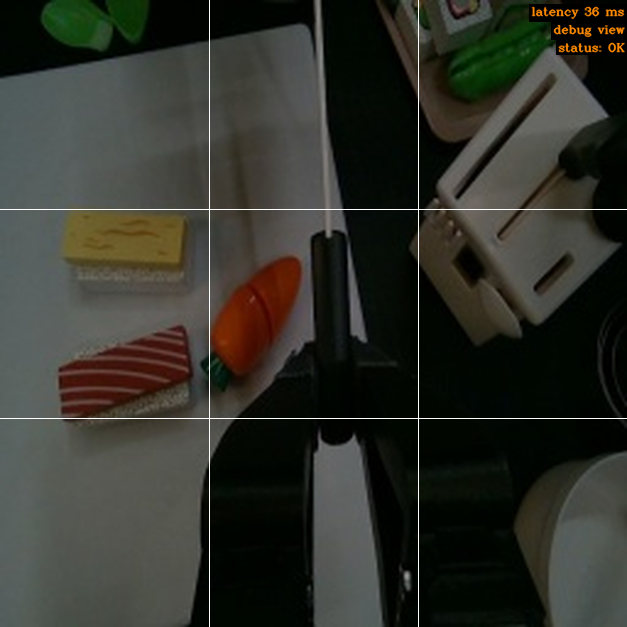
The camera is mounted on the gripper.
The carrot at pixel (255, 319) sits 25.2 centimeters from the camera.
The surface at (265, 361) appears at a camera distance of 27.8 centimeters.
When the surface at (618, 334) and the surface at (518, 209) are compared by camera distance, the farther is the surface at (618, 334).
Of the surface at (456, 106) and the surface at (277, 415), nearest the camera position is the surface at (277, 415).
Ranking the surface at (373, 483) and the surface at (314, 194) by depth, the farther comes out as the surface at (314, 194).
